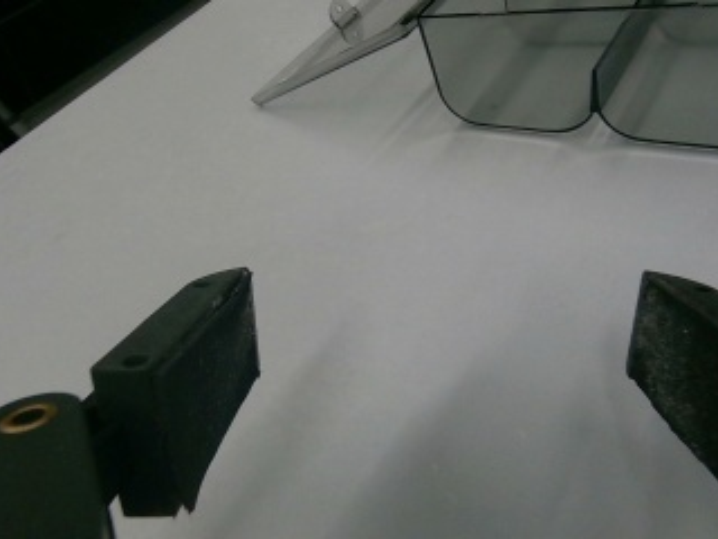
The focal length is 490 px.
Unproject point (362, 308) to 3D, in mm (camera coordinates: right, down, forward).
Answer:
(1, 12, 145)

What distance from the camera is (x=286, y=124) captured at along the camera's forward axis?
237 millimetres

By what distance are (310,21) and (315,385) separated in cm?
26.6

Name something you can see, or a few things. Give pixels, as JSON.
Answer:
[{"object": "box", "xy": [638, 68]}]

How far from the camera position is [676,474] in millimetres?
90

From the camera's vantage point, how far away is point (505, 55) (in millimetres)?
155

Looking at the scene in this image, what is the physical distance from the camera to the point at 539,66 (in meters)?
0.152

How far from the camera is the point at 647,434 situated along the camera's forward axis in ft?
0.317

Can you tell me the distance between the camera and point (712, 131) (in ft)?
0.452

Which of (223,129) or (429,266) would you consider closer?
(429,266)

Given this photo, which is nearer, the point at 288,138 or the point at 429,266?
the point at 429,266

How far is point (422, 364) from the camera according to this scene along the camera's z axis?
126 mm

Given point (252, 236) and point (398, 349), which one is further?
point (252, 236)

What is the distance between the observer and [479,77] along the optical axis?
0.550 feet

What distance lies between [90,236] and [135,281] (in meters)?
0.053

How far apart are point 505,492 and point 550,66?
126 mm

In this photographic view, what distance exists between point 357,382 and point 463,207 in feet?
0.222

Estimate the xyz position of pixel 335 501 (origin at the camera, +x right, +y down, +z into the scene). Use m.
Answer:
(-0.005, 0.053, 0.111)
